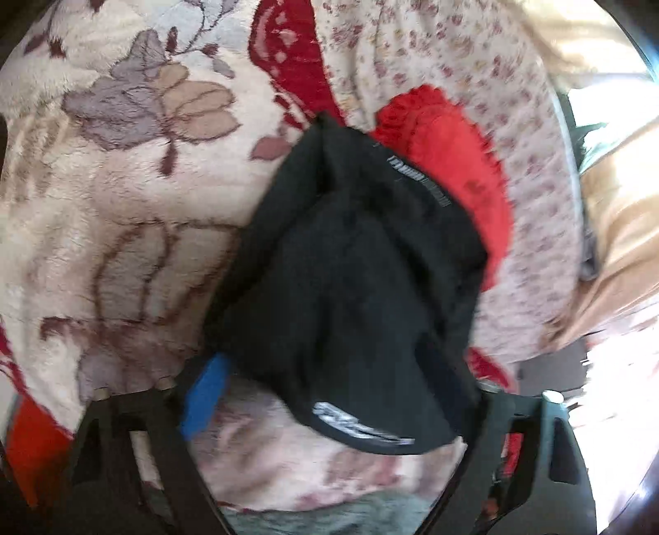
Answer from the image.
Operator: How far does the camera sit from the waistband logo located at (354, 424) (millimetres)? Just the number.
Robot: 153
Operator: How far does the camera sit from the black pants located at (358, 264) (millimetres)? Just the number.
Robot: 179
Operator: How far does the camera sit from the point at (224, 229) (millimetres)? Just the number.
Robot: 130
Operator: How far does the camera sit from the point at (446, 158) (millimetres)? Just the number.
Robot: 328
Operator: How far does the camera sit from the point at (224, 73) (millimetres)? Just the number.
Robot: 160
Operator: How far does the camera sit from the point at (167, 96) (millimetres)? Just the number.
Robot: 115
